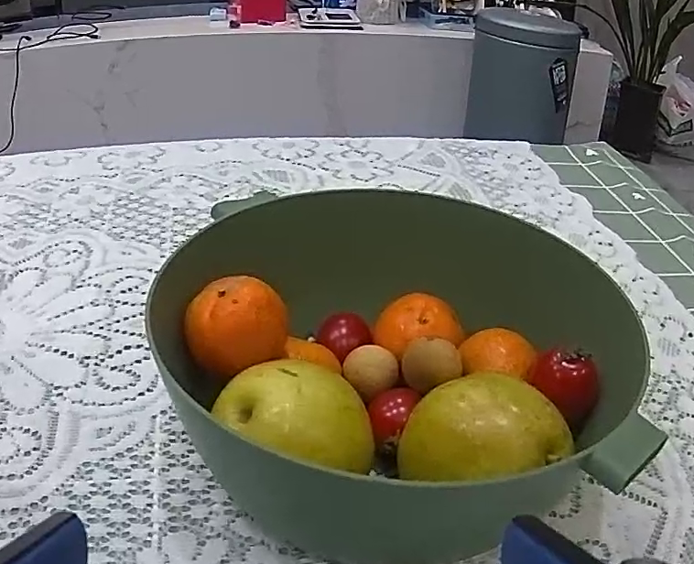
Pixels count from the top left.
Q: Nearer to camera: point column 650, row 442, or point column 542, row 164?
A: Point column 650, row 442
Q: point column 547, row 283 vs point column 624, row 238, which is further away
A: Point column 624, row 238
Q: Check which of point column 21, row 463 and point column 521, row 129 is farther from the camera.
A: Point column 521, row 129
Q: Point column 188, row 291 — depth? No need to be exact.
A: Approximately 288 millimetres
Q: distance between point column 21, row 463 and point column 624, row 238? No need to be exact.
A: Approximately 453 millimetres
